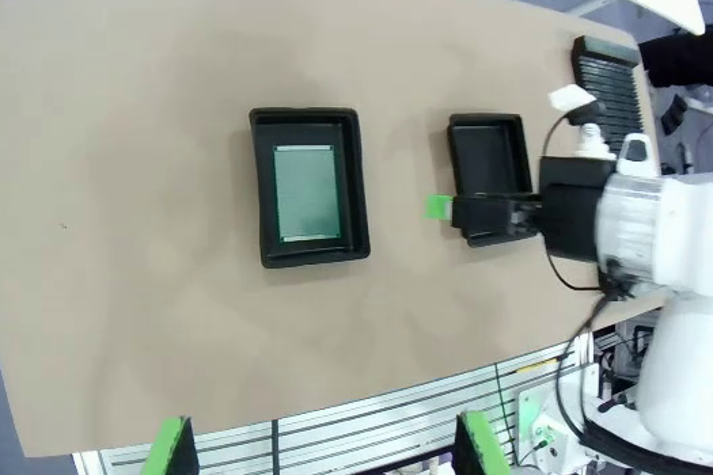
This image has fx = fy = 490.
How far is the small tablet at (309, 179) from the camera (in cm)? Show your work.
Real size ≈ 18.8 cm
Endpoints: (304, 109), (316, 262)
Size in pixels = √((316 - 304)² + (262 - 109)²) = 153 px
Distance = focal length × real size / size in pixels = 490 × 18.8 / 153 = 60.2 cm
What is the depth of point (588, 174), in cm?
35.5
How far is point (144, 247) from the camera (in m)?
0.546
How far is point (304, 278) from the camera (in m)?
0.614
